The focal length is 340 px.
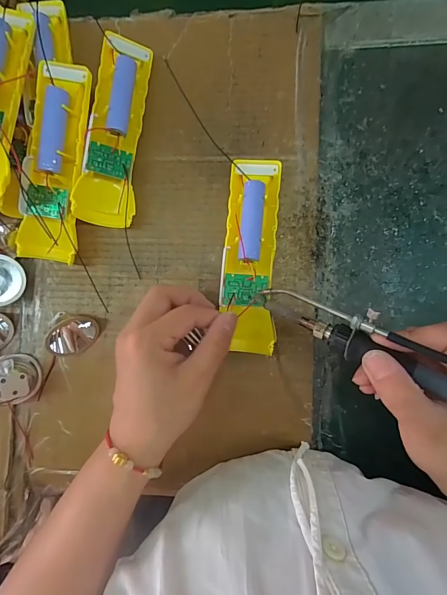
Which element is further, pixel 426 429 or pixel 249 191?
pixel 249 191

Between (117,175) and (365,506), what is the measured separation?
301 millimetres

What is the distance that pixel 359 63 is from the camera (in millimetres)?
289

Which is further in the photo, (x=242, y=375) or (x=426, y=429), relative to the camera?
(x=242, y=375)

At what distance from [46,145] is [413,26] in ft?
1.02

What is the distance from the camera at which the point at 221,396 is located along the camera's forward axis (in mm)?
303

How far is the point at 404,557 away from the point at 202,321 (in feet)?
0.57

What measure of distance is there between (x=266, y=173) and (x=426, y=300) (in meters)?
0.17

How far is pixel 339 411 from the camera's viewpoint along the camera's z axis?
296 mm

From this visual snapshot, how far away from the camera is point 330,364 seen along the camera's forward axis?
0.973 feet

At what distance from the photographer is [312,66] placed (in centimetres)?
28.9

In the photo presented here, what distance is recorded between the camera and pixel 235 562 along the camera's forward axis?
0.18 metres

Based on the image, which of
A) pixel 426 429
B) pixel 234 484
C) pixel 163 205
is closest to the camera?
pixel 426 429

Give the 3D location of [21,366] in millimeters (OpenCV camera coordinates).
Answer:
(-182, 62, 309)

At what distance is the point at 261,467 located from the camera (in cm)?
25.3

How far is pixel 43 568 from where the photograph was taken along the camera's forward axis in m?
0.22

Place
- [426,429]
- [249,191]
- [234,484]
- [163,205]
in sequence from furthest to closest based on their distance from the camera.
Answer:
1. [163,205]
2. [249,191]
3. [234,484]
4. [426,429]

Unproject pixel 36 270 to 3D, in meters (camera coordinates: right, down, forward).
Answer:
(-0.173, -0.025, 0.317)

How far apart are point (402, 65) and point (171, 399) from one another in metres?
0.32

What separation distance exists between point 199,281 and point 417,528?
0.23 metres

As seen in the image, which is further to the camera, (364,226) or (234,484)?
(364,226)

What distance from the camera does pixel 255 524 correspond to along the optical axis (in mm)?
206

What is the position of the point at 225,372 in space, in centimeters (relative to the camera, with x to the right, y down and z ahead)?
(0.2, 6.6, 30.5)
